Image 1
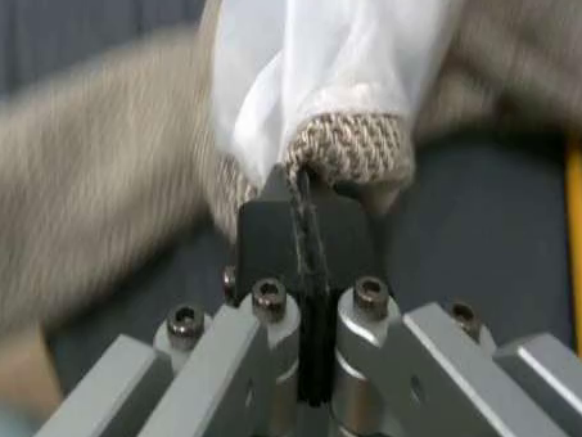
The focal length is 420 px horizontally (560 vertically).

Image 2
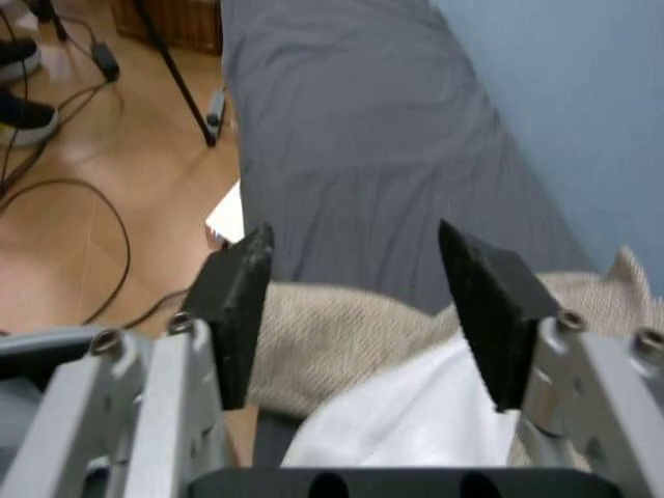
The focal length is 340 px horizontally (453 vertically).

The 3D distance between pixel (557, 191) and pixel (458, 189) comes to 271 mm.
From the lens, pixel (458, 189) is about 556 mm away.
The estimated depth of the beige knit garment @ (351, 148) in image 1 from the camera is 143 mm.
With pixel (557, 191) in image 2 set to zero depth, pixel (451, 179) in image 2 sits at -108 mm.
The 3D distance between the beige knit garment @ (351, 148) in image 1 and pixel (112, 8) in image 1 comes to 294 mm.
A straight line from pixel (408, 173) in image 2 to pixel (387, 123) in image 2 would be 84 mm long.
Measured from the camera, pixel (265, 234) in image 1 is 117 mm away.
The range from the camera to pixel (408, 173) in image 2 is 544 mm.
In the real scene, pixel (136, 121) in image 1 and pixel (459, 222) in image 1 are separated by 231 mm, point to point.
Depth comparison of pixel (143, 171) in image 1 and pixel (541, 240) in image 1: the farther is pixel (541, 240) in image 1.
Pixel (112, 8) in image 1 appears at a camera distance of 346 mm.
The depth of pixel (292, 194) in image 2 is 508 mm.
